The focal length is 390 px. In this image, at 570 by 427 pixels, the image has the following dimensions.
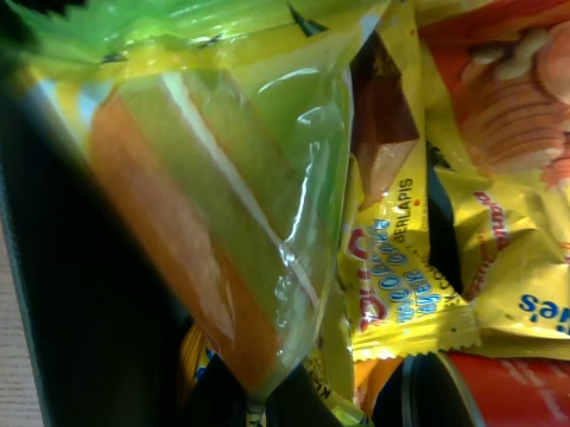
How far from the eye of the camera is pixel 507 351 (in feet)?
0.358

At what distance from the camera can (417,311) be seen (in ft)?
0.347

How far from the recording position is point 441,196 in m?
0.119

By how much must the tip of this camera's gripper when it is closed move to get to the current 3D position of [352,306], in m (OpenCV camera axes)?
(0.026, -0.009, 0.007)

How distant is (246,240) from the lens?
0.236 feet

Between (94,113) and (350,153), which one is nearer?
(94,113)

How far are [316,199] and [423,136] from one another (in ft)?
0.145

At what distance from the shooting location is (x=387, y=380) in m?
0.123

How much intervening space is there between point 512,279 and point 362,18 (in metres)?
0.077

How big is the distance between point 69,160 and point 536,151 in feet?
0.344

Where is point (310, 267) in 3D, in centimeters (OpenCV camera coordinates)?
(0.5, 1.1, 8.0)

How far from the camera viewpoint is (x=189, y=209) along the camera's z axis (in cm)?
7.0

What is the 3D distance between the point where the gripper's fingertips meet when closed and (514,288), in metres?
0.072

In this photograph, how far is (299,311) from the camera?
78mm

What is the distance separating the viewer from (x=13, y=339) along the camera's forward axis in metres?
0.144

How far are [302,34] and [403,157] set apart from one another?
40mm

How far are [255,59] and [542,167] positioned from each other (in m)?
0.075

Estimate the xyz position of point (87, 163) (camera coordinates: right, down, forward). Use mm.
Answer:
(-37, -9, 69)

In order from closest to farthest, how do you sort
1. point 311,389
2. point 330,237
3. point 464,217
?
point 311,389 → point 330,237 → point 464,217

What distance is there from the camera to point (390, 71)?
97 mm

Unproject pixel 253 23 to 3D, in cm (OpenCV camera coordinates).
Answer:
(-0.7, -4.3, 8.7)

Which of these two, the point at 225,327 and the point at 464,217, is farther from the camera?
the point at 464,217

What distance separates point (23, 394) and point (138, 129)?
147 millimetres

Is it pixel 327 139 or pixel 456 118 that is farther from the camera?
pixel 456 118

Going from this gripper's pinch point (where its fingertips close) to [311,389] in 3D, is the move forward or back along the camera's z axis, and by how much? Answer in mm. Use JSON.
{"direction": "back", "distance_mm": 30}

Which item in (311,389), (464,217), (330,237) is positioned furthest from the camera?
(464,217)

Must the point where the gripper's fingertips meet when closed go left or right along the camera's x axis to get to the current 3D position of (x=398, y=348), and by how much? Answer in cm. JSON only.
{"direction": "right", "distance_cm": 4.1}
